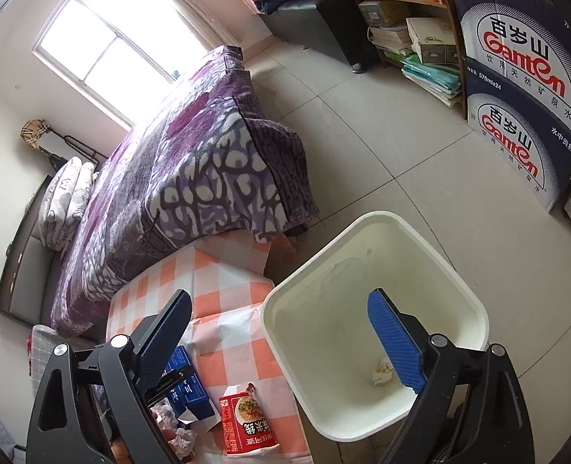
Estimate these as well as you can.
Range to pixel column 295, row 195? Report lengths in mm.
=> 460 mm
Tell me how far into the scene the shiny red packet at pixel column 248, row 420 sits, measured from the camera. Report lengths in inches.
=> 8.2 in
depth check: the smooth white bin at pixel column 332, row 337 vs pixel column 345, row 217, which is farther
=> Pixel column 345, row 217
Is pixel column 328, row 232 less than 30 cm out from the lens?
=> No
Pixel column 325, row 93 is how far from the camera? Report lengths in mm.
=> 902 mm
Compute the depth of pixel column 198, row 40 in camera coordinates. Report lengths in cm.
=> 145.9 cm
